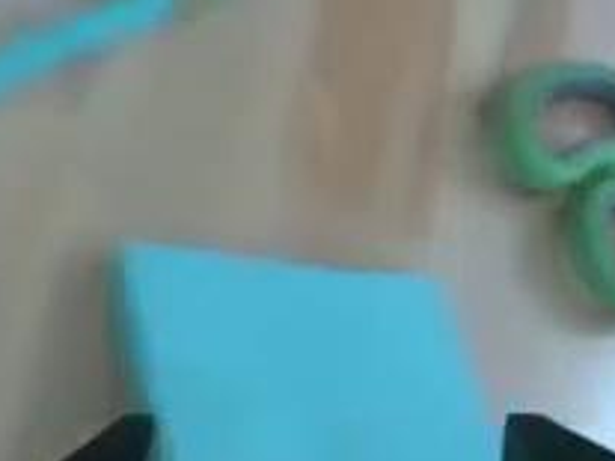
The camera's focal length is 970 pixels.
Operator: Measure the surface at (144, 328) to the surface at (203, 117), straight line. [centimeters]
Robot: Around 5.8 cm.
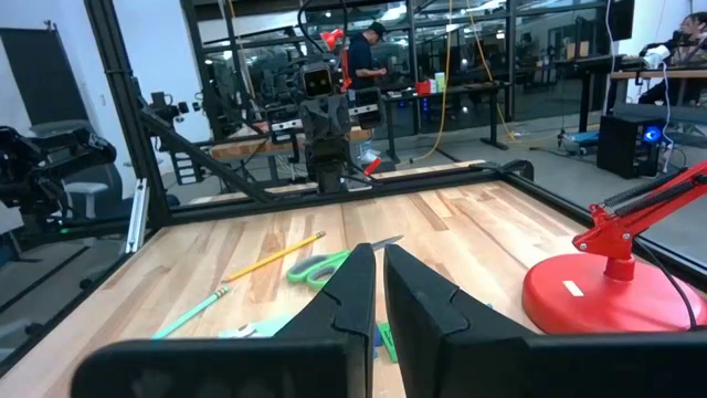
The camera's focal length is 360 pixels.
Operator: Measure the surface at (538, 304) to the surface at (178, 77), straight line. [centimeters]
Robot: Around 391.1 cm.
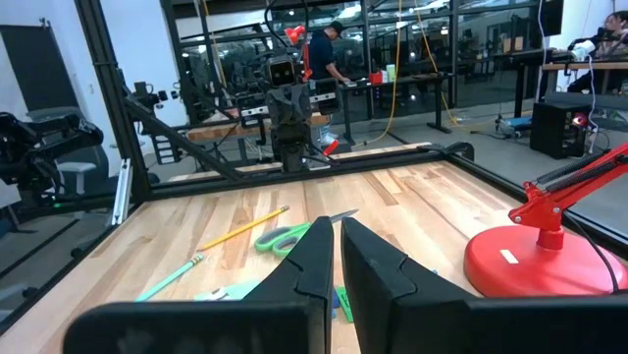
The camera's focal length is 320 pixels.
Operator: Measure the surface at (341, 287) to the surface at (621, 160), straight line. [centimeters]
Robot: Around 31.0 cm.
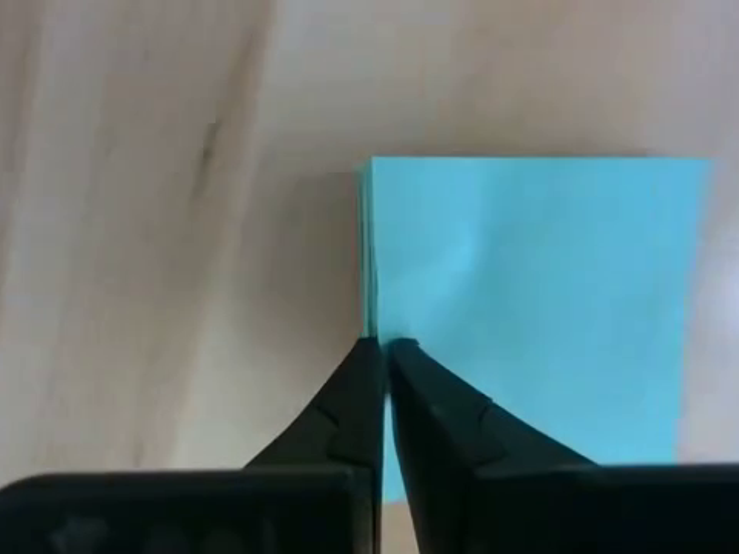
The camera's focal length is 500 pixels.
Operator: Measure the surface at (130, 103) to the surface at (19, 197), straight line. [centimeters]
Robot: Around 3.2 cm.
